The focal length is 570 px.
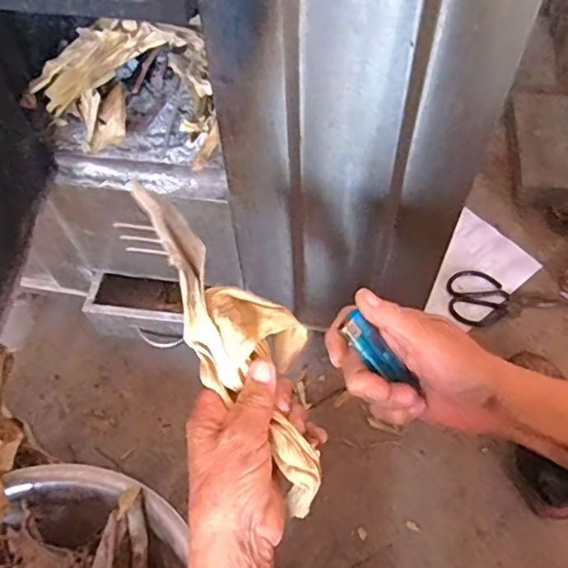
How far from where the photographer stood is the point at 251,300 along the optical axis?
37.5cm

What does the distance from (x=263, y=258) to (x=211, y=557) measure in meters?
0.395

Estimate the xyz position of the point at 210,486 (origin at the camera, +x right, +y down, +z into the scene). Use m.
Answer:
(-0.041, 0.113, 0.316)

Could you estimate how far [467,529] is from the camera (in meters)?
0.744

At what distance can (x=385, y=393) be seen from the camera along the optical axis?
371mm

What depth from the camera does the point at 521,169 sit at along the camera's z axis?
1006 millimetres

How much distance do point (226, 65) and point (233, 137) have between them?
0.072m

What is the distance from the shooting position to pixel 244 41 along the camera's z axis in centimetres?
41.1

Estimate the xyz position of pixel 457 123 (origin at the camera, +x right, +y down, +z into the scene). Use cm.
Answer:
(13.7, -12.7, 45.0)

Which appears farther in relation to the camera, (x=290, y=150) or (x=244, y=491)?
(x=290, y=150)

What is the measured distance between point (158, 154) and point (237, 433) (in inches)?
13.56

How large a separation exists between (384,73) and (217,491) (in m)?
0.308

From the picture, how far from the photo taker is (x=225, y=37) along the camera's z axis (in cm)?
40.9

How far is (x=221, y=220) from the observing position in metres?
0.597

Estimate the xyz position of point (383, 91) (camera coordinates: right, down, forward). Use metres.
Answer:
(0.075, -0.146, 0.430)

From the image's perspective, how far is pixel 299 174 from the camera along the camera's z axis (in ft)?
1.725

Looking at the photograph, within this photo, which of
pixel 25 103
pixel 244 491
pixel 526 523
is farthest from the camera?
pixel 526 523

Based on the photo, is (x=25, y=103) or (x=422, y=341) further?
(x=25, y=103)

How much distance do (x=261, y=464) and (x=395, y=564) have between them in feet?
1.643

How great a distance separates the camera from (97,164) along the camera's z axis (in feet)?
1.929

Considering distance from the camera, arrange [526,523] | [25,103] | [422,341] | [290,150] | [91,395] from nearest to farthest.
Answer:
[422,341] < [290,150] < [25,103] < [526,523] < [91,395]

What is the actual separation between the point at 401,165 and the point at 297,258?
0.190 m

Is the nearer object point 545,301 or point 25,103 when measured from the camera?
point 25,103
